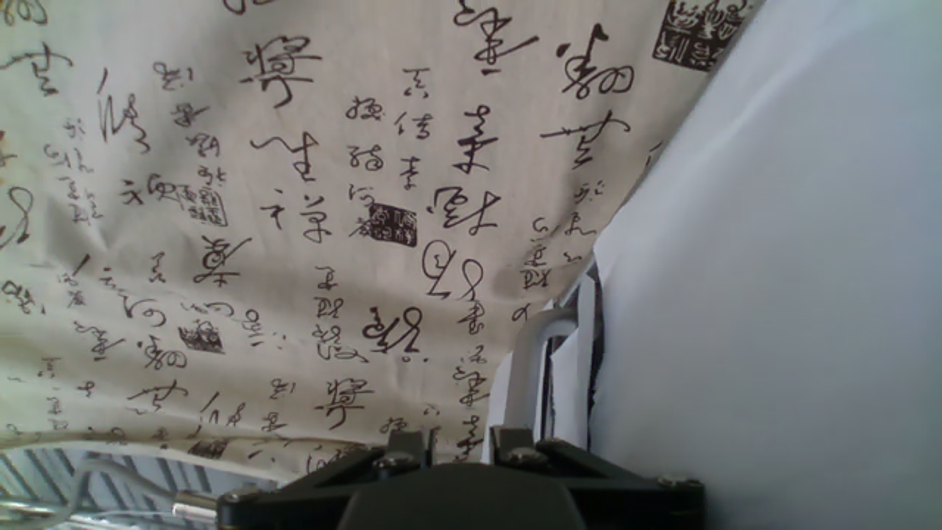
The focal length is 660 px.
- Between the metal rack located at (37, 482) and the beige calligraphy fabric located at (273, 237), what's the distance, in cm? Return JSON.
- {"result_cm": 58.9}
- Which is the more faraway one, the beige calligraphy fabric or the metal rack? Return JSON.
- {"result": "metal rack"}
